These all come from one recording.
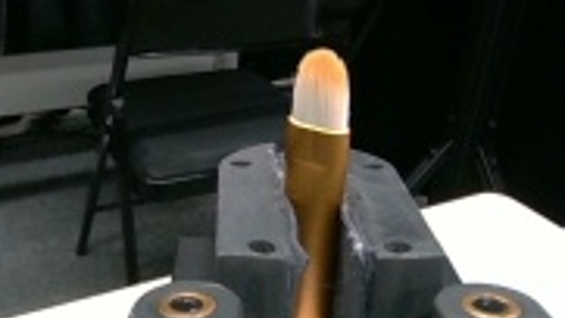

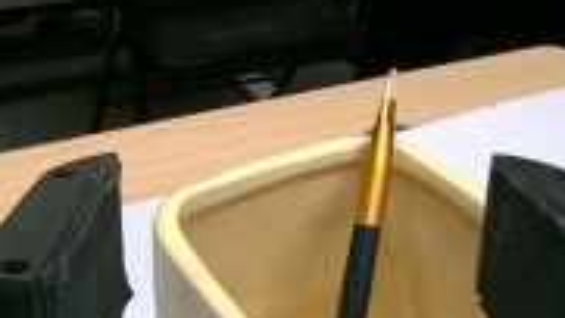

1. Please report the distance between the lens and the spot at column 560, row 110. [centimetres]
47 cm
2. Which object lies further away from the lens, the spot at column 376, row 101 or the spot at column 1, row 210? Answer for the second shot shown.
the spot at column 376, row 101
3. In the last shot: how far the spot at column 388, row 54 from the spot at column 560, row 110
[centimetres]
92 cm
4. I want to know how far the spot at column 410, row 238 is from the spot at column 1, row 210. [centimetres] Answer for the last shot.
24 cm
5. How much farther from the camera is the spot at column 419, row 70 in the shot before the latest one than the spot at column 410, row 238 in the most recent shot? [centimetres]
126 cm
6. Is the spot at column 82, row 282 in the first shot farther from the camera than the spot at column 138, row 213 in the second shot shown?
yes
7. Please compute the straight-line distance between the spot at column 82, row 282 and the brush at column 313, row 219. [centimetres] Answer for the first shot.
145 cm
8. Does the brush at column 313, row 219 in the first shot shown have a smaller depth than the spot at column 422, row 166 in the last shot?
yes
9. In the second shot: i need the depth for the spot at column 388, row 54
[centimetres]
137 cm
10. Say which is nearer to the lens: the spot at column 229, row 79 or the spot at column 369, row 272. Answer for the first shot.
the spot at column 369, row 272
